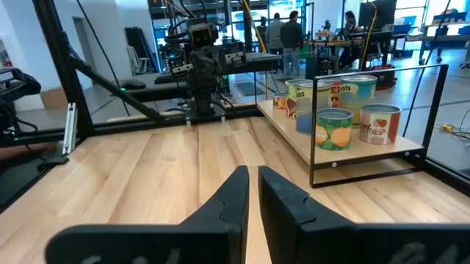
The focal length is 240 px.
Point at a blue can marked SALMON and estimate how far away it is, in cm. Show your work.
Pixel: (358, 85)
Edges: (355, 124), (359, 76)
Span in the image = sqrt((359 - 355)^2 + (124 - 76)^2) = 48 px
Physical span ≈ 9.8 cm
Distance from the camera = focal length * physical span / span in the image = 240 * 9.8 / 48 = 49.0 cm
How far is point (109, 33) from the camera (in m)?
4.560
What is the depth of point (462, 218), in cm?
30.9
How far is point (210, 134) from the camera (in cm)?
64.4
